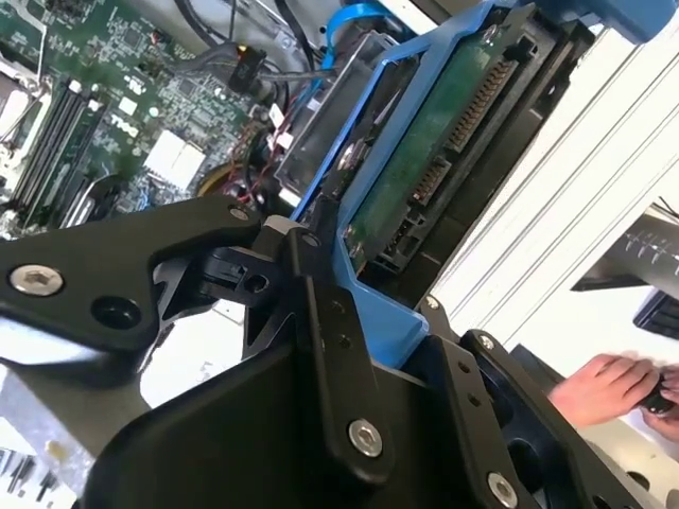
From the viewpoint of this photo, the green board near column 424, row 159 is 0.110 meters away.
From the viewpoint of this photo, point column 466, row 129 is 0.105 meters away.
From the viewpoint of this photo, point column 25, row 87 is 0.372 meters away.
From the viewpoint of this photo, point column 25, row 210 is 0.406 meters away.
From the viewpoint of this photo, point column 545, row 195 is 0.461 meters away.
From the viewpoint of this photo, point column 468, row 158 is 0.106 meters away.
